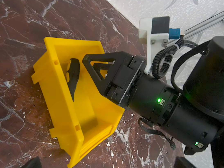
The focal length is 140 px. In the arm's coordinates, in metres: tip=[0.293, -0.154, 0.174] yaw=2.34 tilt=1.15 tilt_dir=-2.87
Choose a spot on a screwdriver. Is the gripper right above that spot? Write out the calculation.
Screwdriver: at (73, 73)
Where the gripper would land: (20, 164)
Offset right in the picture: about 0.044 m
Offset up in the picture: about 0.144 m
Picture right, in the arm's axes = (cos(yaw), sin(yaw)) = (cos(2.34), sin(2.34)) = (-0.696, 0.718)
Picture up, in the arm's axes = (-sin(yaw), cos(yaw)) = (-0.718, -0.696)
Move = offset right * picture right + offset up * picture up = 0.044 * (-0.696, 0.718) + 0.144 * (-0.718, -0.696) = (-0.134, -0.069) m
Goal = tip + move = (0.293, -0.154) + (-0.134, -0.069) = (0.159, -0.223) m
Length of the move = sqrt((-0.134)^2 + (-0.069)^2) = 0.151 m
Lined up (within 0.02 m)? 0.151 >= 0.02, so no
